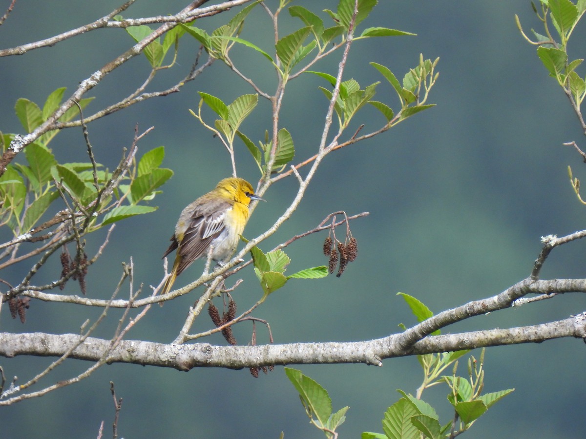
- Please tell me the depth of the perched oriole near <210, 225> as seen from the camera. Report lengths in inches. Tell me briefly.
- 39.6 inches from the camera.
- Using depth, how far is pixel <236, 209> from the perched oriole near <210, 225>? Report lengths in inches. Tell me briefly.
- Roughly 1.9 inches in a straight line.
- pixel <221, 354> further than 58 inches from cam
(Y/N)
- N
- From the camera, how far is pixel <236, 209>? Report lengths in inches. Tell me briefly.
- Roughly 41.1 inches from the viewpoint.
- Find the depth of pixel <223, 355>. Report lengths in inches. Tell me briefly.
- Somewhere near 27.7 inches.
- What distance separates pixel <156, 358> from pixel <223, 355>? Report lengths in inches. Tell me briefly.
- 2.1 inches or so.
